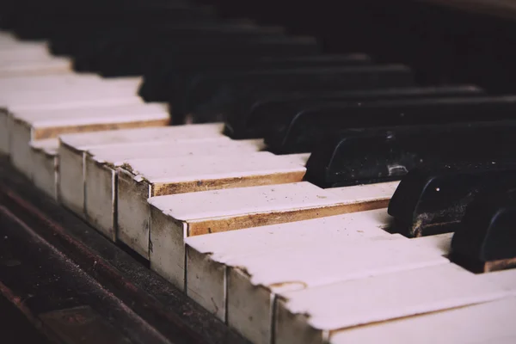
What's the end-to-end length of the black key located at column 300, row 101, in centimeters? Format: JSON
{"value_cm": 8.9}
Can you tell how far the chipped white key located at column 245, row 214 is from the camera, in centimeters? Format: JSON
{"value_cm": 36.5}
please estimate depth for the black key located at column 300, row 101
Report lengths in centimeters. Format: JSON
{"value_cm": 46.2}
